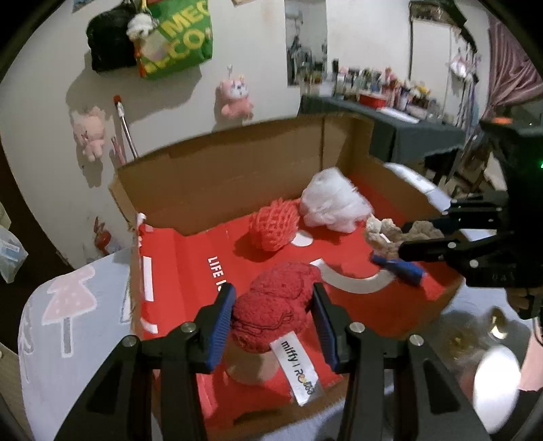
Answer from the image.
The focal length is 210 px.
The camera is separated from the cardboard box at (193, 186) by 9.7 inches.
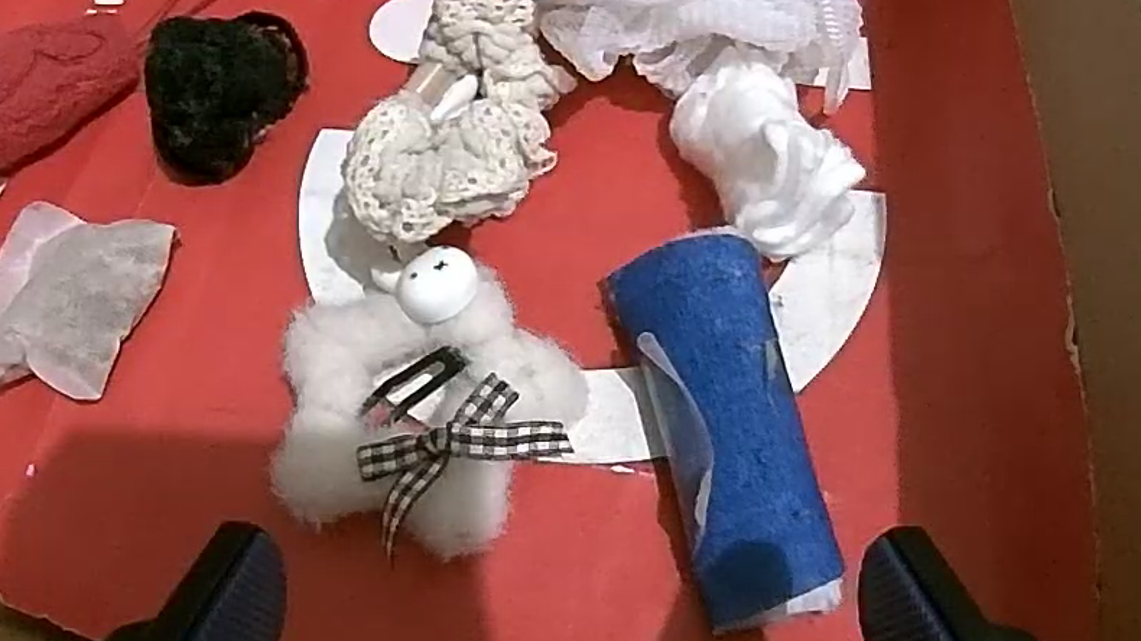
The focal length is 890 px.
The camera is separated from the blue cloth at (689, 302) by 6.6 inches.
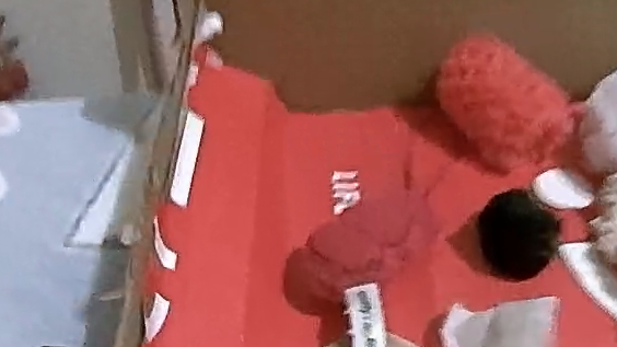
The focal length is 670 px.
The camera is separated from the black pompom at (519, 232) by 11.5 inches.
